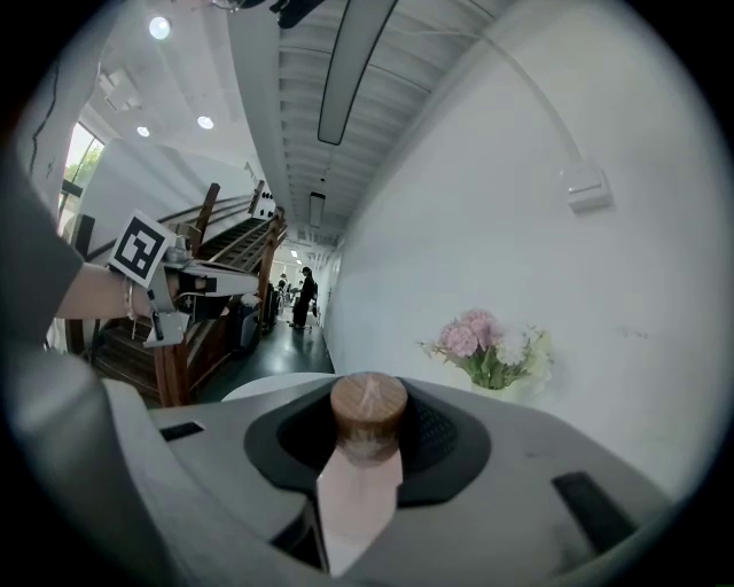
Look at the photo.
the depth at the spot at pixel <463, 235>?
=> 1.7 feet
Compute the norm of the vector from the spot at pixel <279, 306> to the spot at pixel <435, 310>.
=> 15.9 feet
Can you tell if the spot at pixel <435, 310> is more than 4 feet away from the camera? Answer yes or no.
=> no
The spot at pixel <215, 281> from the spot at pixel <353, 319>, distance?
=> 5.1 feet
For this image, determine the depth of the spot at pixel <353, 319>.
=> 5.5 feet
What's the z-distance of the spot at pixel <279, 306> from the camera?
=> 15.0 feet
